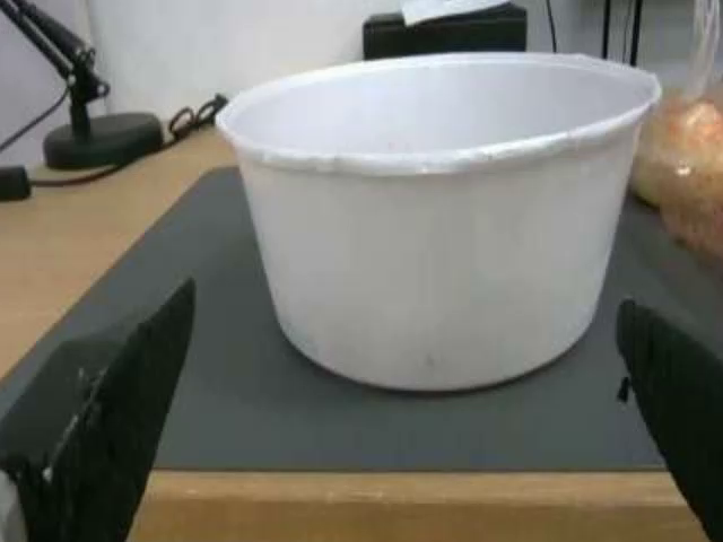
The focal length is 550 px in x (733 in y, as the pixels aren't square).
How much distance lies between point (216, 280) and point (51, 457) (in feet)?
1.00

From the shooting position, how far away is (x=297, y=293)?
0.26m

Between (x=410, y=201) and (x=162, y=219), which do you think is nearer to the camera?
(x=410, y=201)

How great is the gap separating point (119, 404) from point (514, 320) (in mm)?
186

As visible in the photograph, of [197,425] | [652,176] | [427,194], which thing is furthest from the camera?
[652,176]

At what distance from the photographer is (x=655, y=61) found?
2.75 metres

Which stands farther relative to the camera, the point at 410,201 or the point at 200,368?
the point at 200,368

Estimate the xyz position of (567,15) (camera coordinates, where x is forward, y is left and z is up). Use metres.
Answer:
(2.659, -0.980, 0.909)

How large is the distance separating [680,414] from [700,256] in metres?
0.29

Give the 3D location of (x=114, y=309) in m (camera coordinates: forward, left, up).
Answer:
(0.348, 0.157, -0.019)

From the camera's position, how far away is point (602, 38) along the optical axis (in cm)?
258.9

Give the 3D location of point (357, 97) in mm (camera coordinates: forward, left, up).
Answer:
(403, 3, 93)

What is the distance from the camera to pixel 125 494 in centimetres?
9.4

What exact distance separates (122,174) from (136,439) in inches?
22.24

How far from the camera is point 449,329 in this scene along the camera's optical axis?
0.24m

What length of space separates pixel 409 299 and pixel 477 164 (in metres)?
0.05

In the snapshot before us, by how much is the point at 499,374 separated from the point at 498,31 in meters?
0.47

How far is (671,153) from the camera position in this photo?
1.275 ft

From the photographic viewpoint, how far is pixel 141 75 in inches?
34.84

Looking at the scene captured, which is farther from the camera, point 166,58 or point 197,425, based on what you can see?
point 166,58

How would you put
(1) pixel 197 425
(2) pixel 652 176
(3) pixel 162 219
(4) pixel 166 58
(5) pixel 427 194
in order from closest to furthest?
(5) pixel 427 194, (1) pixel 197 425, (2) pixel 652 176, (3) pixel 162 219, (4) pixel 166 58

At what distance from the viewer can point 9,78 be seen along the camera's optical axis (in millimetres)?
870

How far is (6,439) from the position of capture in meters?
0.08
